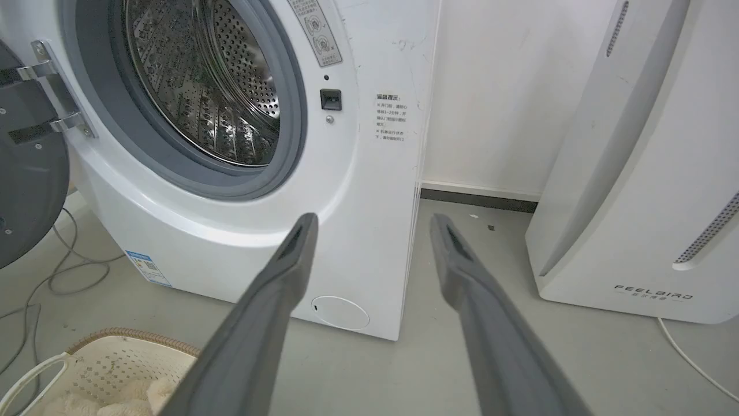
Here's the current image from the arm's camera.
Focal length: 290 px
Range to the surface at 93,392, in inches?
17.5 in
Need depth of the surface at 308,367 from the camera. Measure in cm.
54.4 cm
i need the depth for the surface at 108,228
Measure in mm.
562 mm
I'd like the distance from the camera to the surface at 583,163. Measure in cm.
50.9 cm
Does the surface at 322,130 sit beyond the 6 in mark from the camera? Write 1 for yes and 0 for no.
1
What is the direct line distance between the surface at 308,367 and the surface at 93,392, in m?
0.359 m
